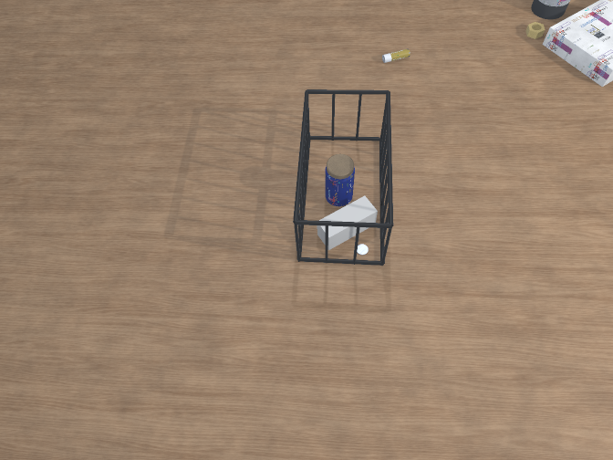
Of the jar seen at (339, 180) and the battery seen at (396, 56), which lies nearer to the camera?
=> the jar
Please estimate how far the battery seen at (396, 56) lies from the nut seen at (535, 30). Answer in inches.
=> 15 in
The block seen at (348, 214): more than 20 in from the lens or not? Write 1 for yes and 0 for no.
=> 1
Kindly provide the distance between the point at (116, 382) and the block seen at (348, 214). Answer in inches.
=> 22 in
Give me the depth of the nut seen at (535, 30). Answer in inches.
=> 54 in
